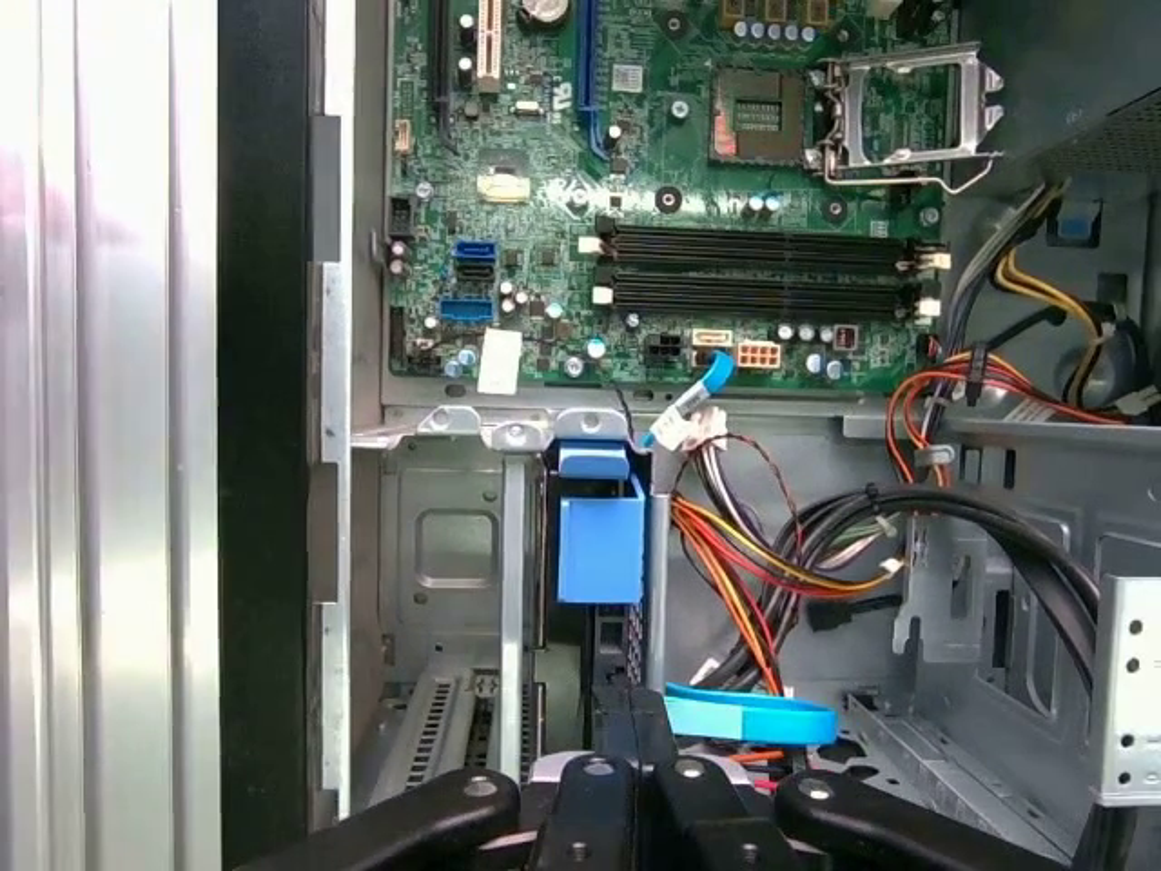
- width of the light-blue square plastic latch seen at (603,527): 20 millimetres.
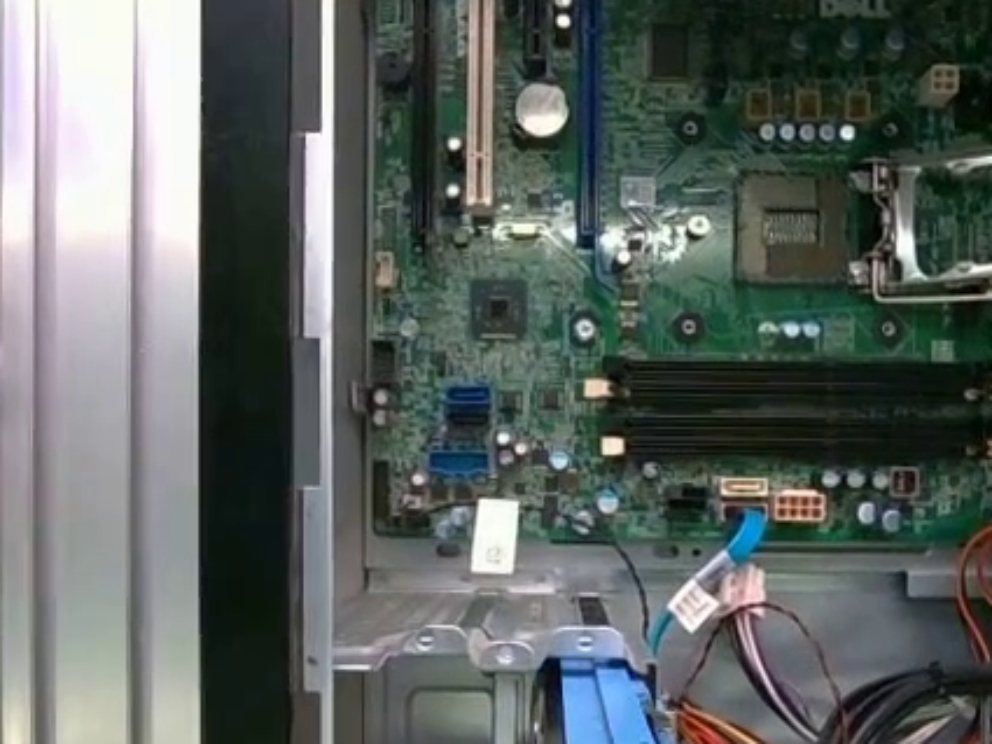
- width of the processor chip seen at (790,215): 39 millimetres.
